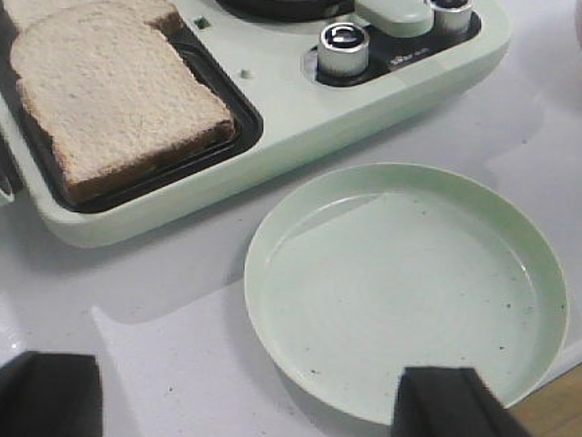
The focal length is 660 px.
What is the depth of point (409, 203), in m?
0.442
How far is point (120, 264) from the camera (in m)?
0.429
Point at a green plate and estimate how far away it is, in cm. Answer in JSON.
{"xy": [385, 269], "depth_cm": 41.3}
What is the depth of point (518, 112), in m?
0.497
